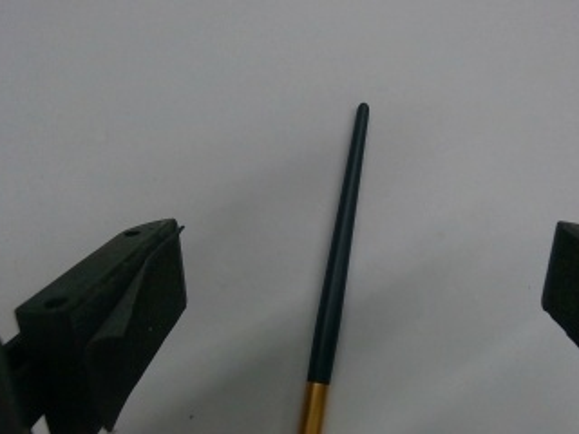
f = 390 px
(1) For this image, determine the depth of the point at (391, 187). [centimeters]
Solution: The depth is 15.1 cm.
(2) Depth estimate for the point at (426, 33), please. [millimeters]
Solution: 180 mm, roughly.
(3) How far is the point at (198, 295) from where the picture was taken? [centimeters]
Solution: Close to 13.3 cm.
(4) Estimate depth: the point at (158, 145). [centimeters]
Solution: 15.1 cm or so.
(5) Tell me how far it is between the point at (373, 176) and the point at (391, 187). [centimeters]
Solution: Around 0.8 cm, point to point.
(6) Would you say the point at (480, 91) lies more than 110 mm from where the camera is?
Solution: Yes.
